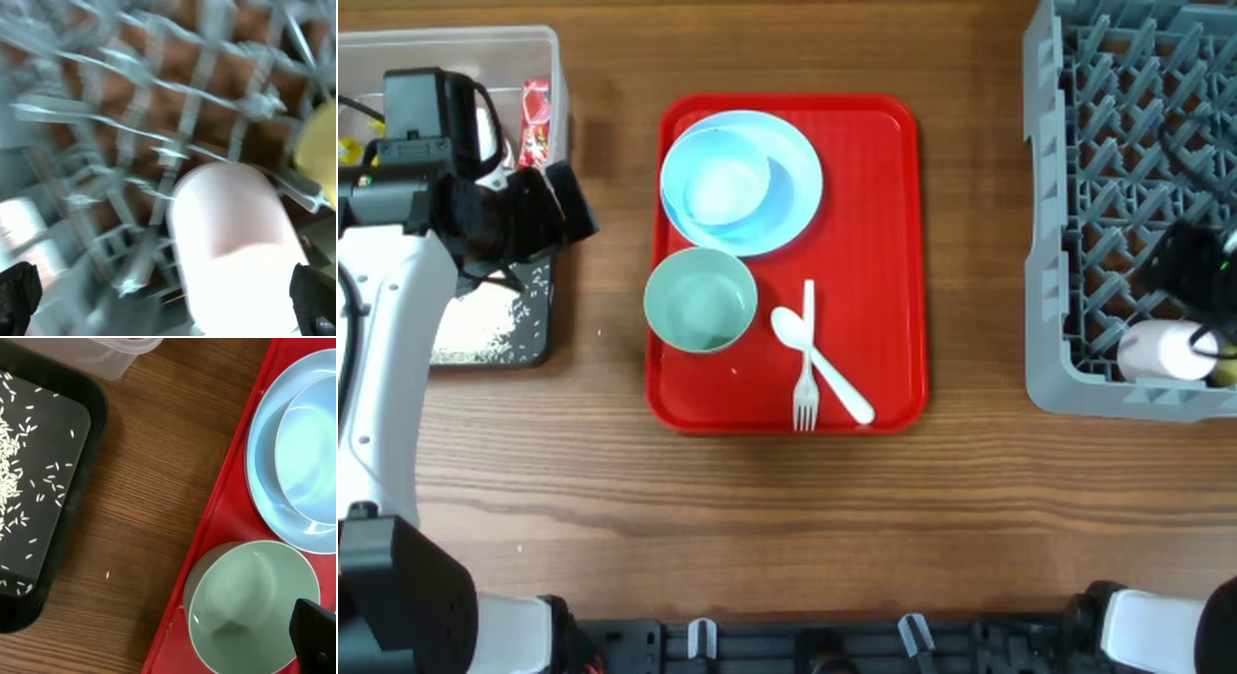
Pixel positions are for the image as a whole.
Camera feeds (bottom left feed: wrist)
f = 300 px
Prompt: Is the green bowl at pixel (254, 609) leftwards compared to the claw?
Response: no

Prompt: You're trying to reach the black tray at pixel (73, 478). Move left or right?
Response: left

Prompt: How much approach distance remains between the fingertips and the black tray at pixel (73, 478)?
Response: about 15.7 centimeters

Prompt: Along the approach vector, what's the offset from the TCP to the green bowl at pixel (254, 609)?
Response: about 15.0 centimeters

